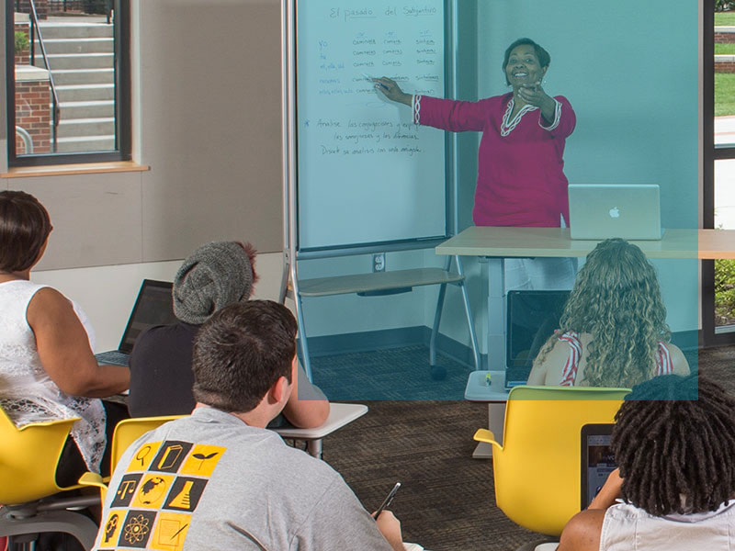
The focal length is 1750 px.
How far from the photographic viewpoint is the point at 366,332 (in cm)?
450

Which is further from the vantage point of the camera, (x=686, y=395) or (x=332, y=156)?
(x=332, y=156)

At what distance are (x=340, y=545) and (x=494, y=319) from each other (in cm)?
147

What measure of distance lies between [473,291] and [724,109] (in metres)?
6.46

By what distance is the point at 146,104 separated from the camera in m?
8.90

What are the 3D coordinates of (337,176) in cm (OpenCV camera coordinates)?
(-8, -27, 485)

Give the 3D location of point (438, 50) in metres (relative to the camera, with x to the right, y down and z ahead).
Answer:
(0.16, -0.50, 3.90)

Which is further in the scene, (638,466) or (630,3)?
(630,3)

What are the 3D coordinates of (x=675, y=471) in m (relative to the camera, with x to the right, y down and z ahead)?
(0.48, 0.30, 2.70)

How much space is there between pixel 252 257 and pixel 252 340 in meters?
1.82

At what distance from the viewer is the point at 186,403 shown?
4149 mm

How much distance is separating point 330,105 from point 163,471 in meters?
2.06

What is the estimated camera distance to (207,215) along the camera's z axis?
931cm

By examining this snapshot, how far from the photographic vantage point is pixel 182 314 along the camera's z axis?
170 inches

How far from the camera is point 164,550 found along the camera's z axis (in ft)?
8.26

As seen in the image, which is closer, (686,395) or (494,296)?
(686,395)

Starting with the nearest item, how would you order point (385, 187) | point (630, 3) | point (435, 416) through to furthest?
point (630, 3) < point (385, 187) < point (435, 416)

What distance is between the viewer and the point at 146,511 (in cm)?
257

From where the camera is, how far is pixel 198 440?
268 cm

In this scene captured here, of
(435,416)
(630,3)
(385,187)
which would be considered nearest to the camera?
(630,3)

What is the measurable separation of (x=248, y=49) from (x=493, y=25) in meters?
5.62

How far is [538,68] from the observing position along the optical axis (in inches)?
143

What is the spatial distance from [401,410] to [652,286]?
4.54 metres
